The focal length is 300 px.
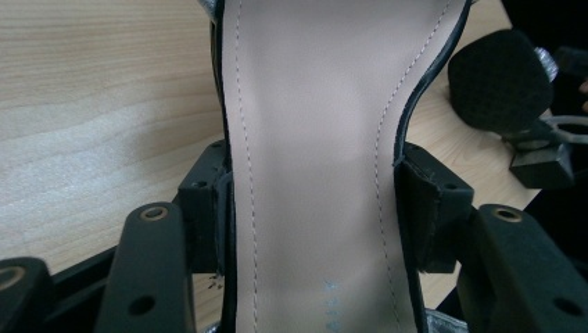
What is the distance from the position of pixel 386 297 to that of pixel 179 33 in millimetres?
198

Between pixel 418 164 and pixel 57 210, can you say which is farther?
pixel 57 210

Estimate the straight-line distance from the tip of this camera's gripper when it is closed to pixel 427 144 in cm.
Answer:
24.6

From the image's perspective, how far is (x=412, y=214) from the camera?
85mm

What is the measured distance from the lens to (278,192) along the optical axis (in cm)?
8.7

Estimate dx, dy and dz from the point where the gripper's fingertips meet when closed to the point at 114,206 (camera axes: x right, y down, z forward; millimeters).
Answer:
(-104, 19, 45)

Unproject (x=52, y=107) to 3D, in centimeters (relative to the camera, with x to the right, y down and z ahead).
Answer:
(-12.4, -3.0, 15.3)

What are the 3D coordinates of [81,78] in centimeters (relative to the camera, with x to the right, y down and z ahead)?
(-11.6, -4.8, 16.3)

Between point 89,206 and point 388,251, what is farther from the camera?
point 89,206

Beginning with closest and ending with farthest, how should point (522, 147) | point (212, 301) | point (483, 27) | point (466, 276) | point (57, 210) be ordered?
point (466, 276) → point (57, 210) → point (212, 301) → point (522, 147) → point (483, 27)

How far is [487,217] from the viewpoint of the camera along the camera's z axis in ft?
0.229

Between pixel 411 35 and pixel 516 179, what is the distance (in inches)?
16.48

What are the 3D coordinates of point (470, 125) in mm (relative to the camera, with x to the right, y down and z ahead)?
(218, -51, 369)

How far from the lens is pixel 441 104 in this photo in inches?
13.84

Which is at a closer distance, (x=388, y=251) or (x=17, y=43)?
(x=388, y=251)

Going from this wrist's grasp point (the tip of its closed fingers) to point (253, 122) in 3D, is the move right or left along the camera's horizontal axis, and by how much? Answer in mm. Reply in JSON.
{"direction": "left", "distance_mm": 22}

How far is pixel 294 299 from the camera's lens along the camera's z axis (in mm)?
83

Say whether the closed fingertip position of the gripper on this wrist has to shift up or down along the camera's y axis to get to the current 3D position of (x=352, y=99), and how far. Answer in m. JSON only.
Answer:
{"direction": "up", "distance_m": 0.022}

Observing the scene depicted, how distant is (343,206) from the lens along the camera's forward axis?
87 mm

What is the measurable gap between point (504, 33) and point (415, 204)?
11.03 inches

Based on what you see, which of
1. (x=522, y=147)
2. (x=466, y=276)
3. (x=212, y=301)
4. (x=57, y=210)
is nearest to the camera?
(x=466, y=276)

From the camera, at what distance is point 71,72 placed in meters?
0.161

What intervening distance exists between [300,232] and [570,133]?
437mm

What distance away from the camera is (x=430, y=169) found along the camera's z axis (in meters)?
0.084

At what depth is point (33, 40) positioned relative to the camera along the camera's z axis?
0.155 metres

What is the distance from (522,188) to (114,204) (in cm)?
48.0

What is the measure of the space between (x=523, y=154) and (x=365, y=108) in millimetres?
421
